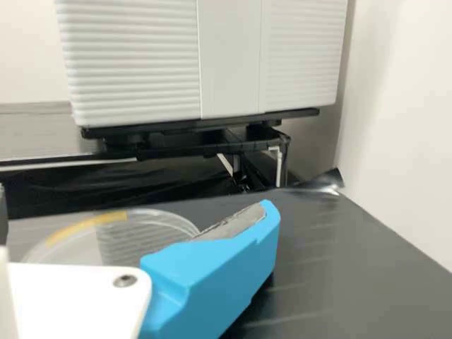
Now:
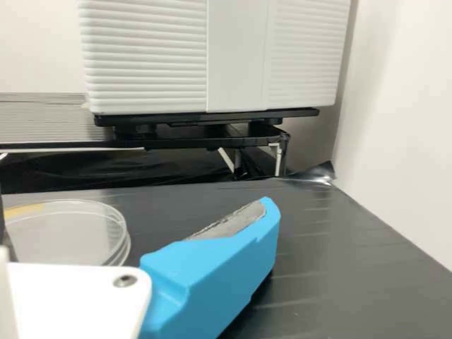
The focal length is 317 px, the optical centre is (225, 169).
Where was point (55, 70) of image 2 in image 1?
[45, 80]
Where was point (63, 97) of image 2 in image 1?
[54, 107]
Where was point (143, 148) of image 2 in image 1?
[136, 159]
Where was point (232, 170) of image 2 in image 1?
[231, 174]
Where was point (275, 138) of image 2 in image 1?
[274, 142]
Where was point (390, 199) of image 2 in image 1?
[400, 202]
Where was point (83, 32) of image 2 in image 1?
[64, 38]
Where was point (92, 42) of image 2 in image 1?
[74, 50]
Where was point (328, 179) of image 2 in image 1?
[335, 187]
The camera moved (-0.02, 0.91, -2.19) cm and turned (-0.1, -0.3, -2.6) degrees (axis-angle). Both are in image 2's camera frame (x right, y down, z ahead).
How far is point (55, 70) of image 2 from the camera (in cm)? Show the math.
Same point in image 1: (45, 80)
Lens distortion: small
Without the rotation = (45, 80) rotated by (0.1, 0.3, 2.6) degrees = (51, 72)
Disparity in x = 51 − 55 = -4 px, too small to triangulate
Depth ≈ 108.8 cm
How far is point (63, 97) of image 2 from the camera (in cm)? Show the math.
Same point in image 1: (54, 107)
Lens distortion: small
Without the rotation = (54, 107) rotated by (0.1, 0.3, 2.6) degrees = (59, 99)
Disparity in x = 59 − 63 = -4 px, too small to triangulate
Depth ≈ 89.2 cm
